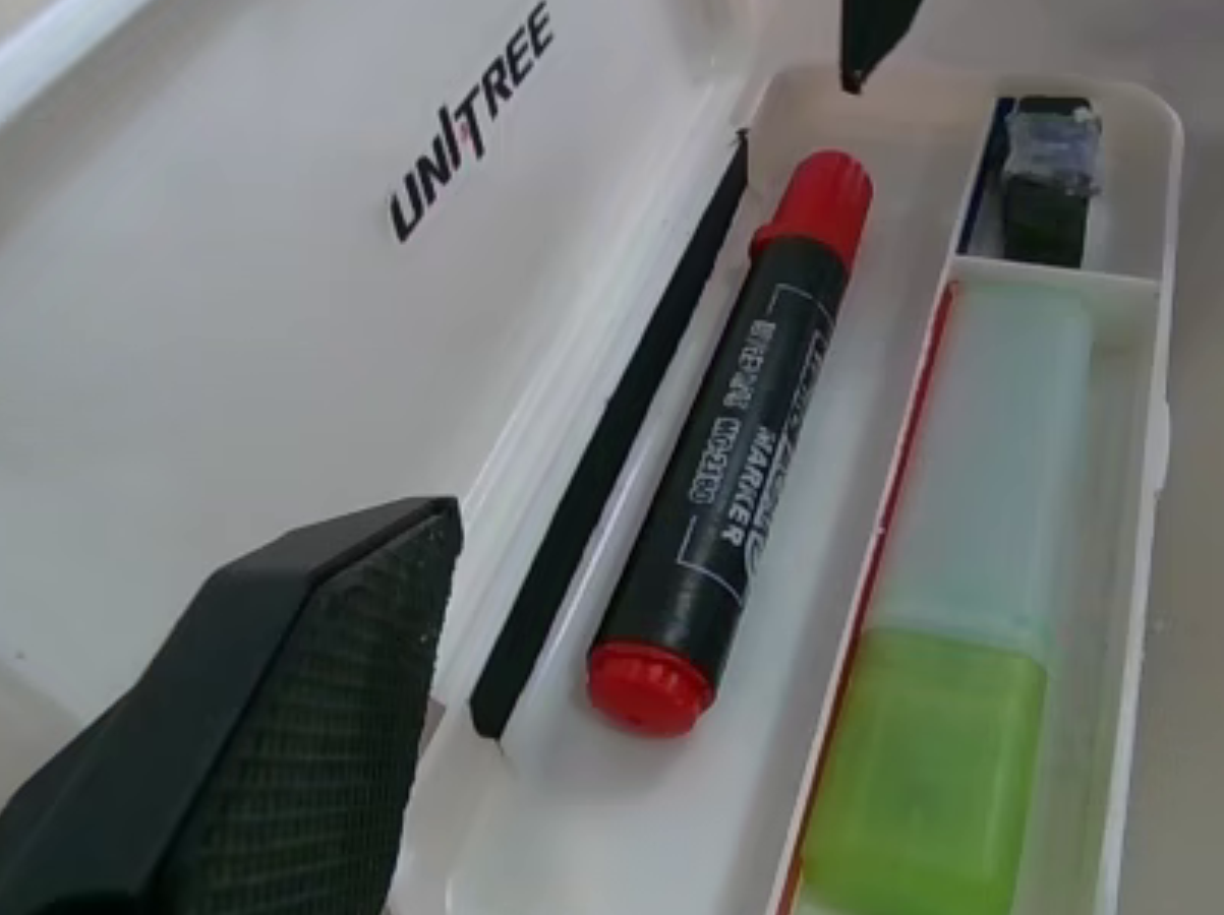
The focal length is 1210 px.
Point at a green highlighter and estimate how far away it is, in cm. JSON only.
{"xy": [956, 651], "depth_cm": 17.3}
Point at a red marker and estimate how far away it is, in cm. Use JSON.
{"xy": [731, 443], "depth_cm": 19.0}
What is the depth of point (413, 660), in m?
0.090
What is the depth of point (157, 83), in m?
0.119
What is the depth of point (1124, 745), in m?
0.164
